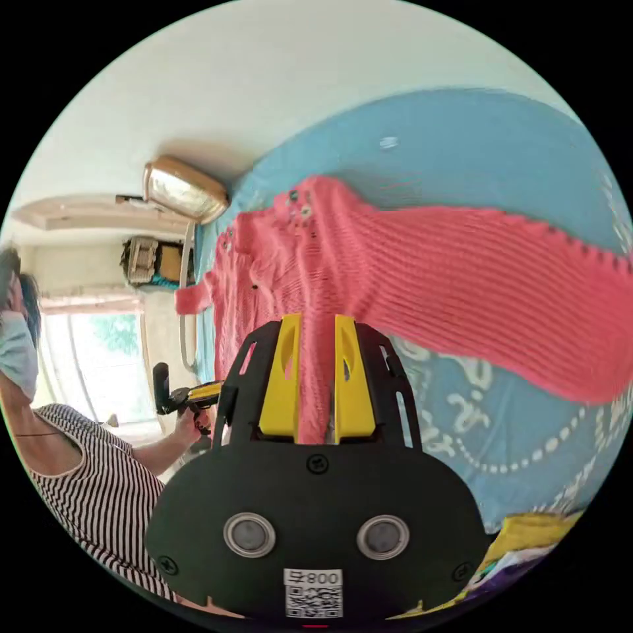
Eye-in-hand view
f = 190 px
Of point (323, 260) and point (406, 459), the one sitting further away is point (323, 260).
Of point (464, 268) and point (244, 261), the one sitting further away is point (244, 261).
Of point (312, 235) and point (333, 186), the one sitting further away is point (312, 235).
In this image, the depth of point (252, 379) is roughly 2.9 inches.
In the real scene, point (464, 268) and point (312, 235) are separated by 7.2 inches, point to point.
